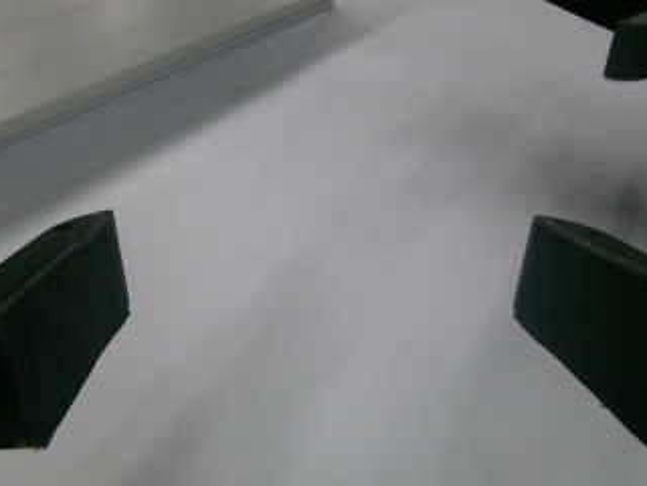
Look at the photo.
<question>What's the range from the camera to pixel 544,75, in cm? A rough figure will do.</question>
<answer>About 37 centimetres.</answer>
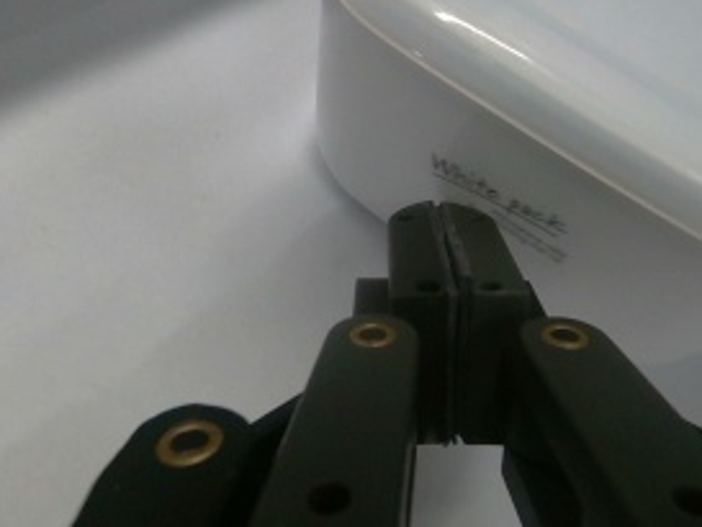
<question>What's the range from the camera to pixel 528,384, in cm? A rough figure will do.</question>
<answer>About 7 centimetres.</answer>
